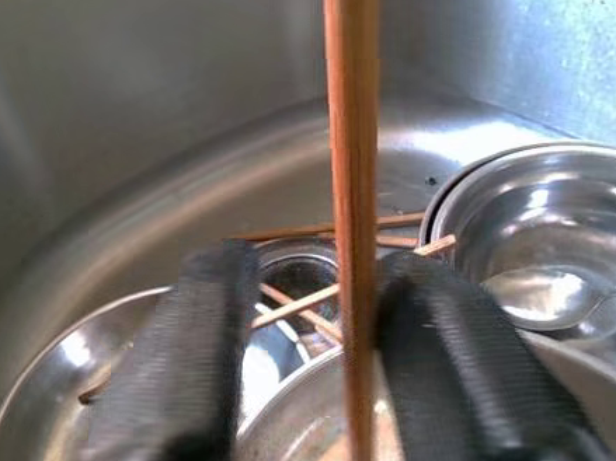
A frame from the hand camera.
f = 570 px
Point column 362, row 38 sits 0.066 metres from the camera.
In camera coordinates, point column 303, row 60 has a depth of 0.430 metres.
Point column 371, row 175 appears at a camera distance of 0.072 metres.
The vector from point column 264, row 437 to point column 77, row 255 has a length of 0.219 metres.
